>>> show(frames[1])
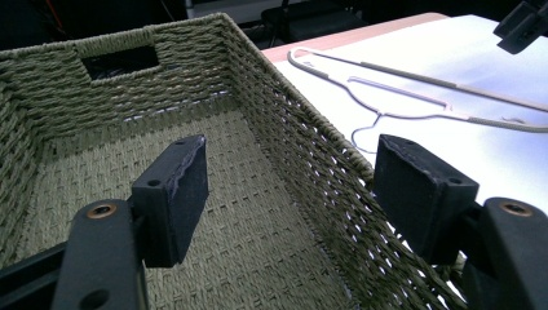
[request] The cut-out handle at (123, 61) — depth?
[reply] 68.8 inches
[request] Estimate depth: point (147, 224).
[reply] 3.0 inches
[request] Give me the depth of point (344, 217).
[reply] 7.8 inches
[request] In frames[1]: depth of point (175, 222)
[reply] 3.1 inches
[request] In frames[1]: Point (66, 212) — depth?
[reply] 11.1 inches
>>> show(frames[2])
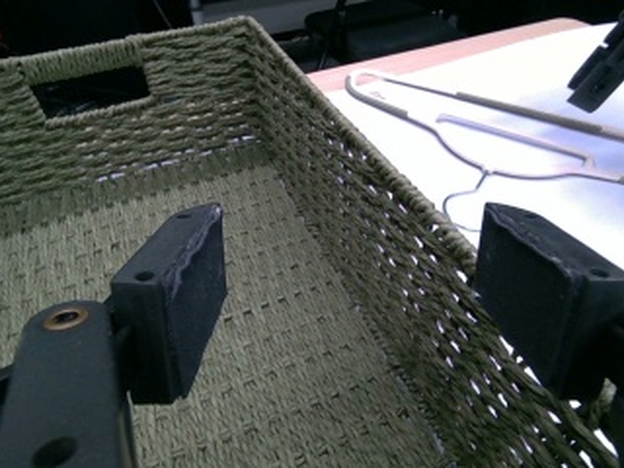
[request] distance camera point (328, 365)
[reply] 9.8 inches
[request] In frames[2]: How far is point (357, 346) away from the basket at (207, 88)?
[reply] 9.9 inches
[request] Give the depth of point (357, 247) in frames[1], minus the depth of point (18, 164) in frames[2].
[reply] -6.0 inches
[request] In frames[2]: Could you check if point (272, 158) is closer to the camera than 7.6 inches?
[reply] no
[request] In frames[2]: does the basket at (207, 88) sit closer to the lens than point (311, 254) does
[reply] no
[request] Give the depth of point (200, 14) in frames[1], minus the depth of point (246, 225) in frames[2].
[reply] 49.5 inches
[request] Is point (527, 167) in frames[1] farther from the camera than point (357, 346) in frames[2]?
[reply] yes
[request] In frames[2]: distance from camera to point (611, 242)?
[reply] 12.3 inches
